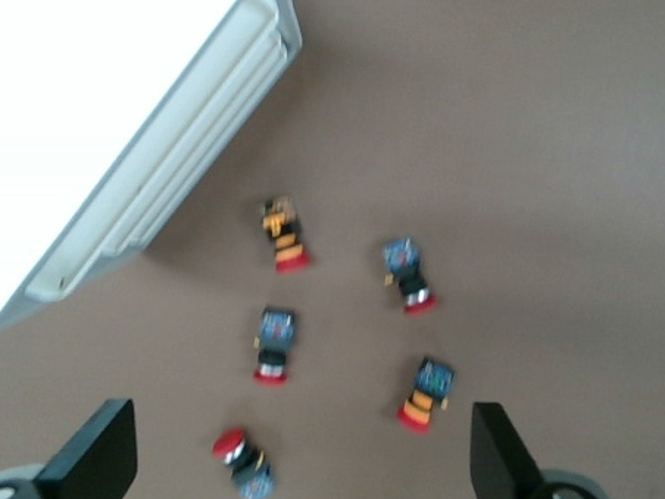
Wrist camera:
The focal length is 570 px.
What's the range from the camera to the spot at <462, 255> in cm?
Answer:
Looks like 62.7 cm.
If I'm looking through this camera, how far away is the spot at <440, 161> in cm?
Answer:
61.0 cm or so.
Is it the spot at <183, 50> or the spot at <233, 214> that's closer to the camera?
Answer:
The spot at <183, 50>, by the look of it.
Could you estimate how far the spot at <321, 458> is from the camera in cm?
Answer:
Around 66.7 cm.
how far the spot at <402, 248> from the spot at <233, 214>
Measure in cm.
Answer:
It comes to 18.6 cm.
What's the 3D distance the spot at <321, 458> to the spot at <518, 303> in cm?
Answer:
Straight line: 28.5 cm.
